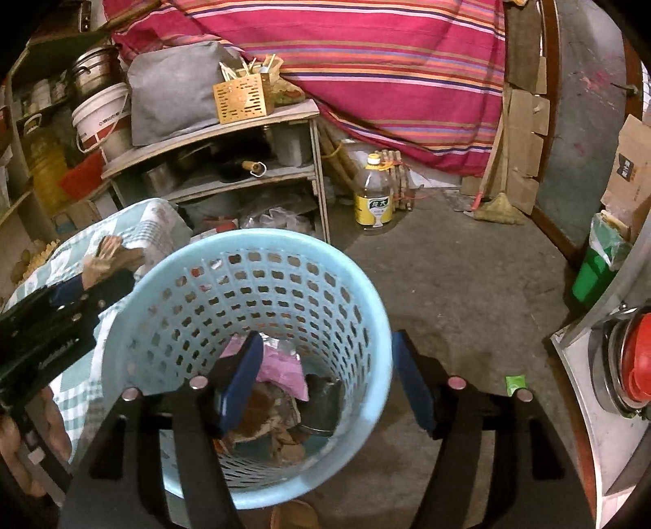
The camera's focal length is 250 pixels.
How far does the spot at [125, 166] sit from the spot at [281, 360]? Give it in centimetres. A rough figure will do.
Roughly 82 centimetres in a straight line.

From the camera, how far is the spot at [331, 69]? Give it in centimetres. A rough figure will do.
Its depth is about 75 centimetres.

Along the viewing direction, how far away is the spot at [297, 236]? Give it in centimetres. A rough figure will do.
Looks like 24 centimetres.

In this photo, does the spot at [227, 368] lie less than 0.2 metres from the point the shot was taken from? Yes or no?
yes

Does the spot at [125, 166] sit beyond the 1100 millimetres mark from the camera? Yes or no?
no

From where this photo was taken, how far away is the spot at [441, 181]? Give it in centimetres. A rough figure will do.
126 centimetres or so.

